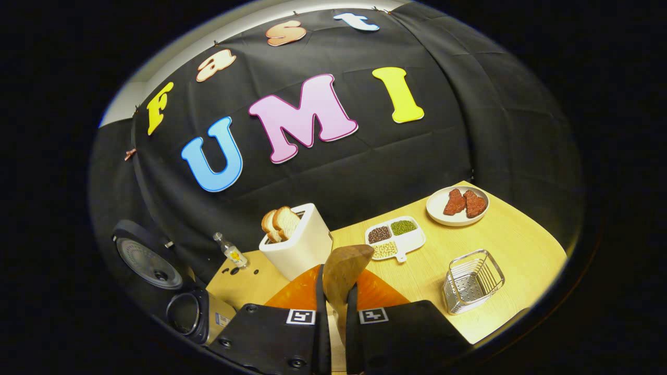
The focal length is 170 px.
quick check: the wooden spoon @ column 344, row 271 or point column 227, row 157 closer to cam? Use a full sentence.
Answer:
From the camera's viewpoint, the closer of the wooden spoon @ column 344, row 271 and point column 227, row 157 is the wooden spoon @ column 344, row 271.
